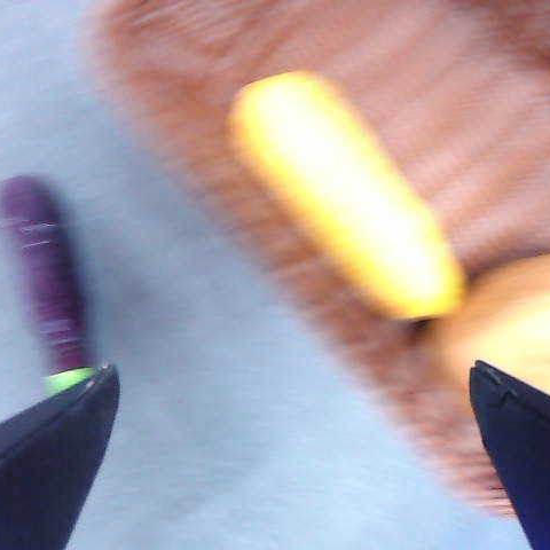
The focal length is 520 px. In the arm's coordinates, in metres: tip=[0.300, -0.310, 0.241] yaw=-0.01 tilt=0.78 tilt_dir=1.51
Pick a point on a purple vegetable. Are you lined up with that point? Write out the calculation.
Purple vegetable: pixel (45, 279)
Spot straight below the gripper: (280, 458)
Error right in the picture ≈ -0.153 m
Error up in the picture ≈ 0.107 m
Picture right, in the arm's axes = (cos(yaw), sin(yaw)) = (cos(-0.01), sin(-0.01)) = (1.000, -0.010)
Picture up, in the arm's axes = (-sin(yaw), cos(yaw)) = (0.010, 1.000)
Move = error right · picture right + error up · picture up = -0.153 · (1.000, -0.010) + 0.107 · (0.010, 1.000) = (-0.152, 0.109) m
New position = tip + move = (0.300, -0.310) + (-0.152, 0.109) = (0.148, -0.201) m
Length of the move = √((-0.152)² + 0.109²) = 0.187 m
Lined up (within 0.02 m)? 0.187 ≥ 0.02, so no
